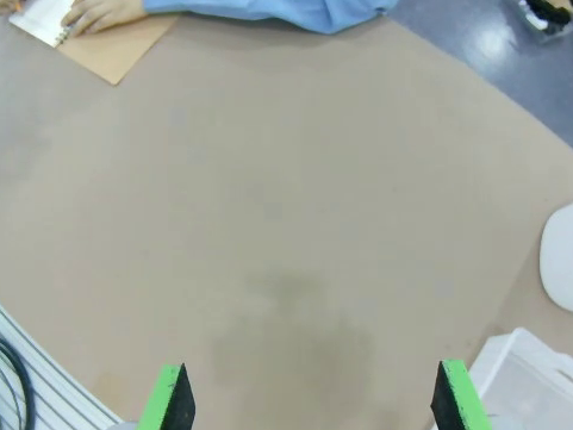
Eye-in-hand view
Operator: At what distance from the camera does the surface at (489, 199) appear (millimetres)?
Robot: Along the camera's viewing axis, the surface at (489, 199) is 475 millimetres out.
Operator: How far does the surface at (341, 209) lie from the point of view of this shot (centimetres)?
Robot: The camera is separated from the surface at (341, 209) by 47.4 centimetres.
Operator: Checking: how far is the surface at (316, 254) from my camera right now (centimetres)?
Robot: The distance from the camera to the surface at (316, 254) is 46.3 centimetres.
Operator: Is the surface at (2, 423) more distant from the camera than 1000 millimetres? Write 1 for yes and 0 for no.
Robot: 0
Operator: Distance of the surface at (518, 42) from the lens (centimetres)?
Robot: In this image, the depth of the surface at (518, 42) is roughly 154.3 centimetres.
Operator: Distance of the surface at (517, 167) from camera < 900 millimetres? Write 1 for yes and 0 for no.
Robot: 1
